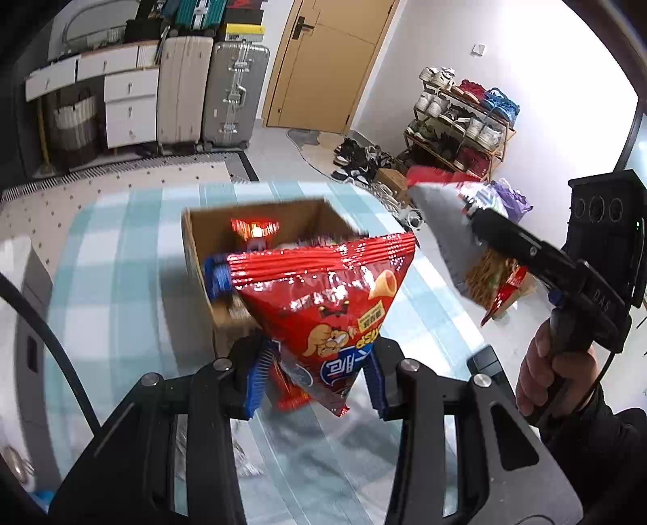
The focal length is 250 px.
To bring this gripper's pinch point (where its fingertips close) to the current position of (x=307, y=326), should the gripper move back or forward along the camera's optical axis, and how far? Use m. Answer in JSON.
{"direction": "back", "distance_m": 0.059}

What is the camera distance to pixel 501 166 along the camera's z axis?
123.5cm

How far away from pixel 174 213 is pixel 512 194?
1.526 meters

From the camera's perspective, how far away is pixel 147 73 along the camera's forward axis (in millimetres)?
880

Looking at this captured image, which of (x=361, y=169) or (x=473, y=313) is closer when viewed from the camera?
(x=473, y=313)

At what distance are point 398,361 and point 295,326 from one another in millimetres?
41

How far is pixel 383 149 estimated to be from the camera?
2.161 meters

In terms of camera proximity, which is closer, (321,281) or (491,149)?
(321,281)

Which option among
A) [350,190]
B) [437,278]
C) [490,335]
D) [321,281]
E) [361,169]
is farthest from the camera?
[361,169]

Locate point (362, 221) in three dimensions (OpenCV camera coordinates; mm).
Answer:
(102, -72, 549)

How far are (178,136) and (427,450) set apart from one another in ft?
5.755

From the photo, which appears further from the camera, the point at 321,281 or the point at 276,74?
the point at 276,74

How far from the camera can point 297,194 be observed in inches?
21.59

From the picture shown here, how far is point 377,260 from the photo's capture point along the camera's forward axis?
0.264ft

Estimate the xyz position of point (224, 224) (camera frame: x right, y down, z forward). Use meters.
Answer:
(-0.119, -0.037, 0.305)

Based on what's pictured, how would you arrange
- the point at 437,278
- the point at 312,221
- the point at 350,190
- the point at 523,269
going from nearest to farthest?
the point at 523,269, the point at 312,221, the point at 437,278, the point at 350,190

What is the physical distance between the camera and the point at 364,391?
0.283 meters

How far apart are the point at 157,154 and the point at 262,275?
1.728 m

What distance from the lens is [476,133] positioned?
1.118m

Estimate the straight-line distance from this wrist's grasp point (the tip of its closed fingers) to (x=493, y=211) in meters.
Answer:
0.133

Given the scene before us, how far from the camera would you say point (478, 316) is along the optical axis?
117.6 centimetres

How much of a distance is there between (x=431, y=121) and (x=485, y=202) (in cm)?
178.4

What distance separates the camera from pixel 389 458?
0.723 ft

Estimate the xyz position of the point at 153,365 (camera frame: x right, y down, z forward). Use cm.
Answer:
(-19.2, 13.3, 22.5)

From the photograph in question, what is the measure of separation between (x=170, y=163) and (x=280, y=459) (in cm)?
157.2

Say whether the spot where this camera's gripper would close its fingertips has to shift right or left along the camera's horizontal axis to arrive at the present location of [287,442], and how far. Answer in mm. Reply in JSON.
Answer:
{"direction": "left", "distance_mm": 32}

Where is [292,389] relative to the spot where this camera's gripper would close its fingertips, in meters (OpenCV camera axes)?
(-0.021, 0.082, 0.059)
